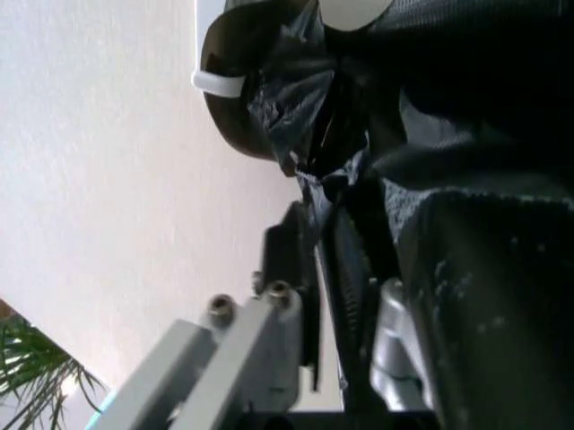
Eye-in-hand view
- depth at the surface at x=82, y=315: 45 cm
- dist the surface at x=71, y=241 to the surface at x=143, y=305: 11 cm
- range the surface at x=107, y=244 to the surface at x=51, y=325: 35 cm
- larger camera distance the surface at x=27, y=348 or the surface at x=51, y=325: the surface at x=27, y=348
